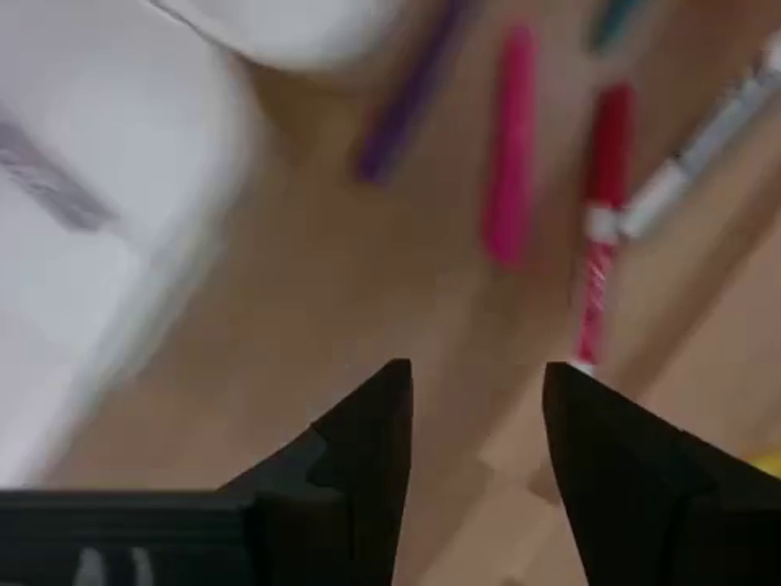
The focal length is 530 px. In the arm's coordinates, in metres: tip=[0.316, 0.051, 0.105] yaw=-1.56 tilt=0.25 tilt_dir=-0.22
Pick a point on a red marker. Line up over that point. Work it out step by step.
Red marker: pixel (602, 205)
Where the gripper would land: (451, 318)
Offset right in the picture ~ 0.058 m
Offset up in the picture ~ 0.044 m
Picture right, in the arm's axes = (cos(yaw), sin(yaw)) = (cos(-1.56), sin(-1.56)) = (0.011, -1.000)
Picture up, in the arm's axes = (-sin(yaw), cos(yaw)) = (1.000, 0.011)
Move = offset right * picture right + offset up * picture up = 0.058 * (0.011, -1.000) + 0.044 * (1.000, 0.011) = (0.045, -0.058) m
Target = tip + move = (0.316, 0.051) + (0.045, -0.058) = (0.361, -0.007) m
Distance to move = sqrt(0.045**2 + (-0.058)**2) = 0.073 m
Already lined up (within 0.02 m)? 0.073 >= 0.02, so no
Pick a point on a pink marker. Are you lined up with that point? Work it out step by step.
Pink marker: pixel (510, 145)
Where the gripper would land: (451, 318)
Offset right in the picture ~ 0.021 m
Offset up in the picture ~ 0.067 m
Picture right, in the arm's axes = (cos(yaw), sin(yaw)) = (cos(-1.56), sin(-1.56)) = (0.011, -1.000)
Picture up, in the arm's axes = (-sin(yaw), cos(yaw)) = (1.000, 0.011)
Move = offset right * picture right + offset up * picture up = 0.021 * (0.011, -1.000) + 0.067 * (1.000, 0.011) = (0.067, -0.020) m
Target = tip + move = (0.316, 0.051) + (0.067, -0.020) = (0.383, 0.031) m
Distance to move = sqrt(0.067**2 + (-0.020)**2) = 0.070 m
Lined up (within 0.02 m)? 0.070 >= 0.02, so no
